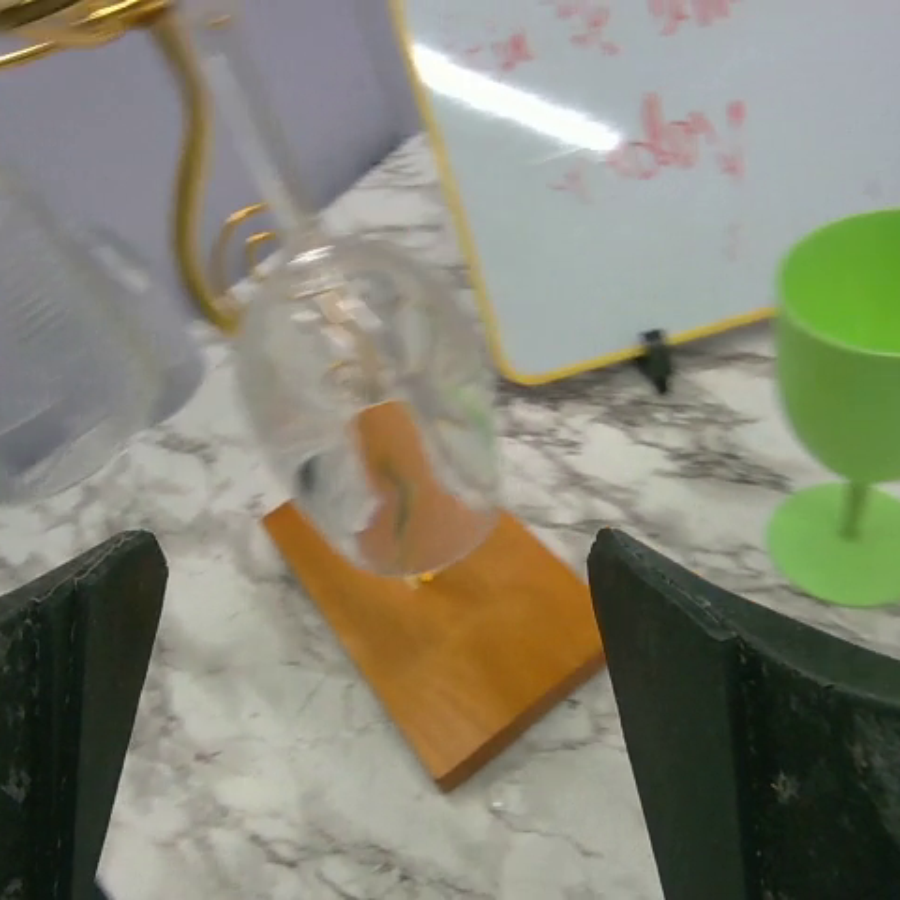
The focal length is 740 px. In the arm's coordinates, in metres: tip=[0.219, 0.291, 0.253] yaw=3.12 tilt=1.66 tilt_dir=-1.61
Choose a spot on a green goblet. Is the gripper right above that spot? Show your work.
Green goblet: pixel (885, 329)
Where the gripper would land: (561, 883)
Gap right in the image: about 0.175 m
Gap up in the image: about 0.151 m
Image right, in the arm's axes = (cos(yaw), sin(yaw)) = (cos(3.12), sin(3.12)) = (-1.000, 0.022)
Image up, in the arm's axes = (-sin(yaw), cos(yaw)) = (-0.022, -1.000)
Move = gap right * image right + gap up * image up = 0.175 * (-1.000, 0.022) + 0.151 * (-0.022, -1.000) = (-0.178, -0.147) m
New position = tip + move = (0.219, 0.291) + (-0.178, -0.147) = (0.041, 0.144) m
Length of the move = sqrt((-0.178)^2 + (-0.147)^2) = 0.231 m
Lined up (within 0.02 m)? 0.231 >= 0.02, so no
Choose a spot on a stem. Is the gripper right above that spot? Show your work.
Stem: pixel (852, 529)
Where the gripper would land: (561, 883)
Gap right in the image: about 0.169 m
Gap up in the image: about 0.140 m
Image right, in the arm's axes = (cos(yaw), sin(yaw)) = (cos(3.12), sin(3.12)) = (-1.000, 0.022)
Image up, in the arm's axes = (-sin(yaw), cos(yaw)) = (-0.022, -1.000)
Move = gap right * image right + gap up * image up = 0.169 * (-1.000, 0.022) + 0.140 * (-0.022, -1.000) = (-0.172, -0.136) m
New position = tip + move = (0.219, 0.291) + (-0.172, -0.136) = (0.047, 0.155) m
Length of the move = sqrt((-0.172)^2 + (-0.136)^2) = 0.219 m
Lined up (within 0.02 m)? 0.219 >= 0.02, so no
